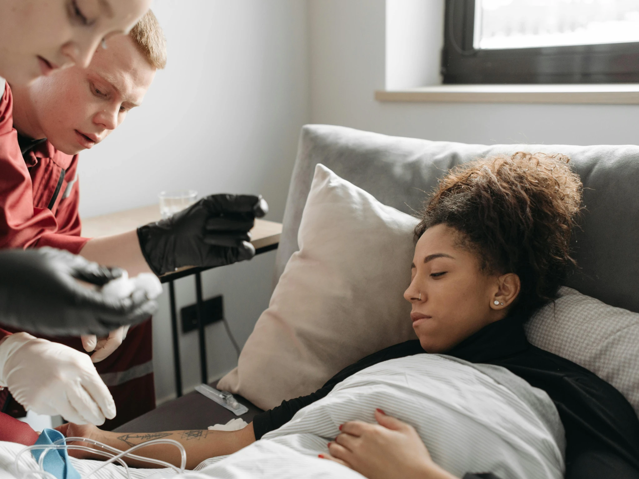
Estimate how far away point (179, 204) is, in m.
1.654
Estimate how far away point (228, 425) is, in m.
1.137
